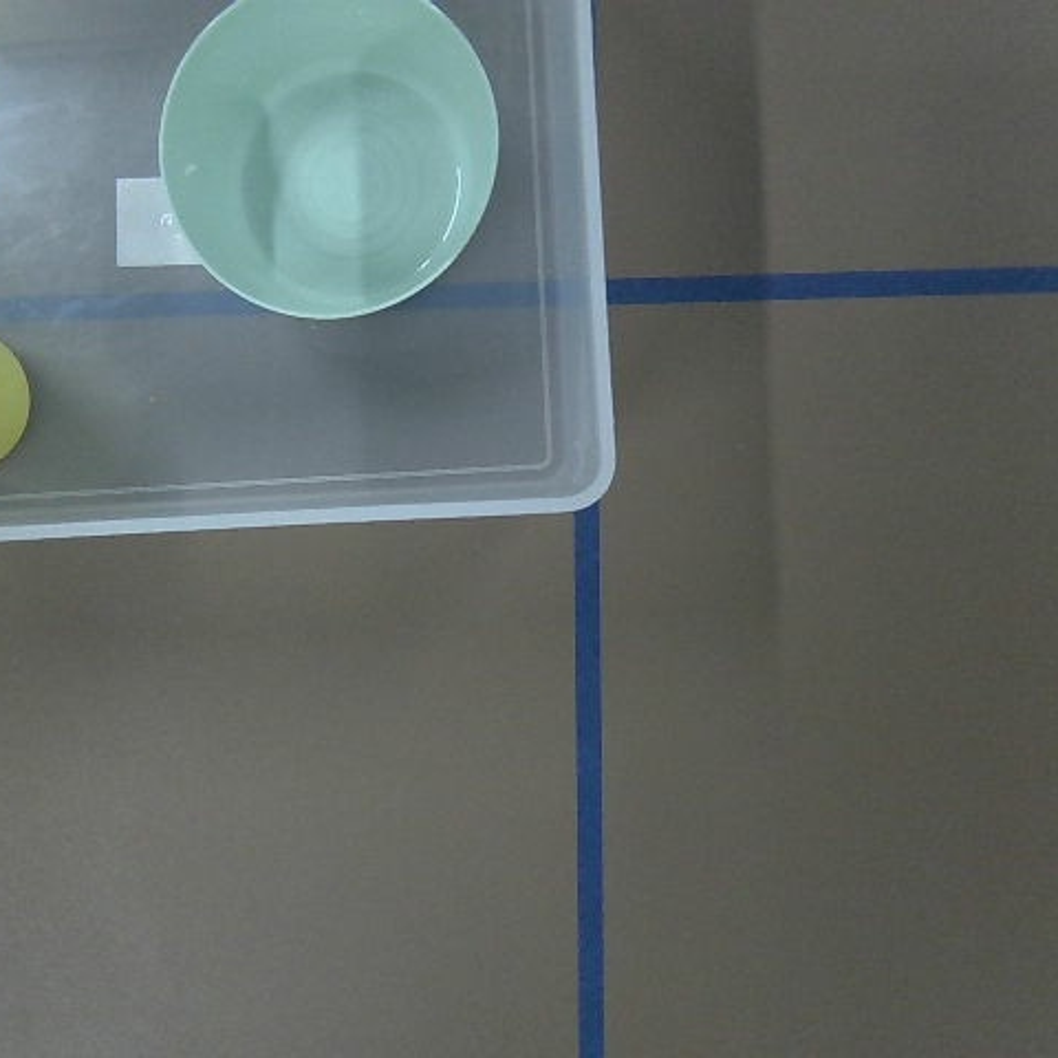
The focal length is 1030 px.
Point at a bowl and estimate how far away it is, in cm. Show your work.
Location: (327, 133)
Opposite edges: (162, 159), (497, 159)
Size in the image = 497 - 162 = 335 px
True size ≈ 12.2 cm
Depth = focal length · true size / size in the image = 1030 · 12.2 / 335 = 37.5 cm
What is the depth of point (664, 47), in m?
0.40
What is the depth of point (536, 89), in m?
0.40
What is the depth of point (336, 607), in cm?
41.0
